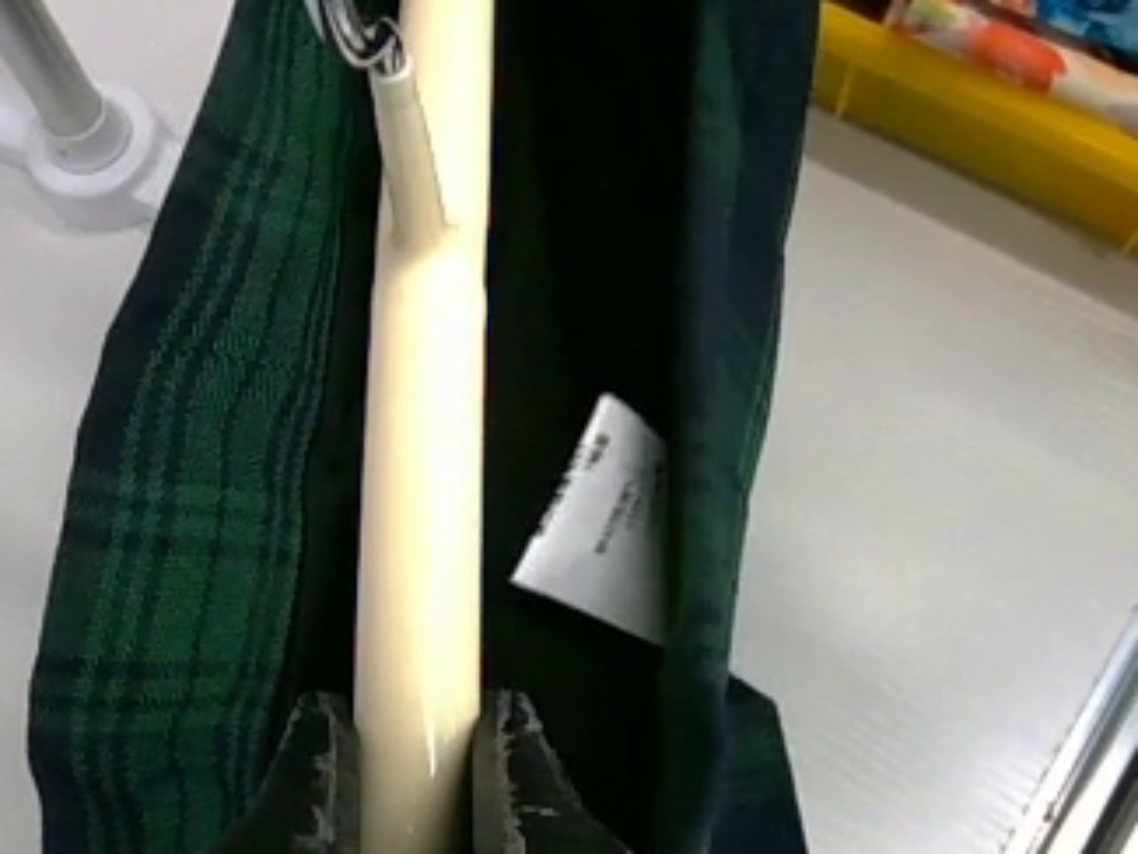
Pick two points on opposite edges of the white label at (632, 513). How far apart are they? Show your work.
Real size ≈ 2.6 cm
Edges: (585, 610), (664, 450)
Size in the image = √((664 − 585)² + (610 − 450)²) = 178 px
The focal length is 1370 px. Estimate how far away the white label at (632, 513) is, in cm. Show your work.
Distance = focal length × real size ÷ size in the image = 1370 × 2.6 ÷ 178 = 20.0 cm
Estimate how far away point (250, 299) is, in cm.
17.4
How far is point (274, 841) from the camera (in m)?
0.100
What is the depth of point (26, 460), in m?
0.545
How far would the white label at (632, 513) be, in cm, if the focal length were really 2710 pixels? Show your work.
Distance = focal length × real size ÷ size in the image = 2710 × 2.6 ÷ 178 = 39.6 cm
